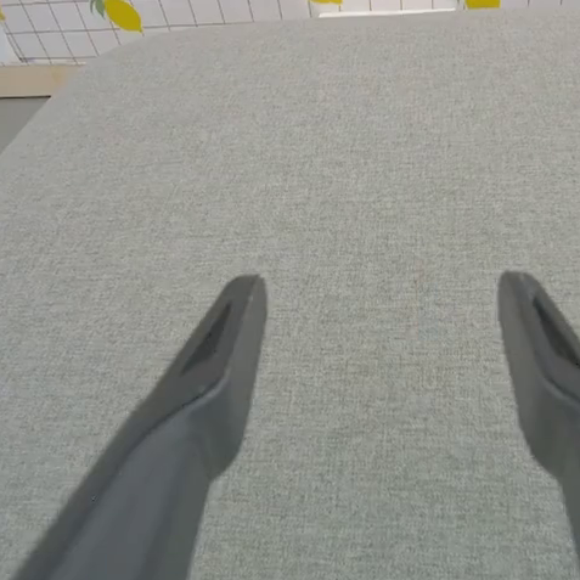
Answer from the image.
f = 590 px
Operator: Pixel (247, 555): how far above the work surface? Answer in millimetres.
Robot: ~0 mm
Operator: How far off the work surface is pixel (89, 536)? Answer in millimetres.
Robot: ~148 mm
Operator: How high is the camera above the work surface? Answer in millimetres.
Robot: ~209 mm
